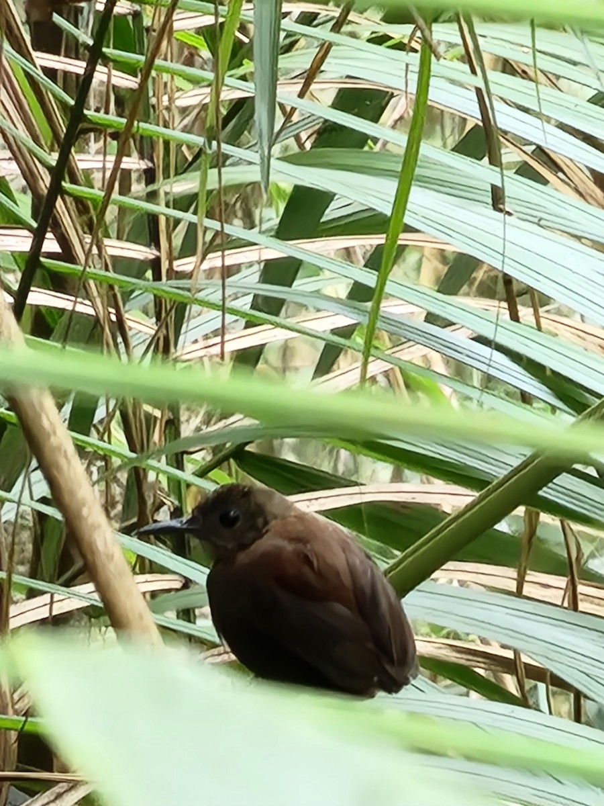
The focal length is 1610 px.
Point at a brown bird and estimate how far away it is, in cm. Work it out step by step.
Position in the image: (298, 596)
Opposite edges: (198, 506), (404, 685)
Size in the image = √((404 − 198)² + (685 − 506)²) = 273 px
Physical size ≈ 9.5 cm
Depth = focal length × physical size / size in the image = 1610 × 9.5 / 273 = 56.0 cm
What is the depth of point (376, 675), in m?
0.54
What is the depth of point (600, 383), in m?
0.55
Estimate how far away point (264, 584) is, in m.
0.57
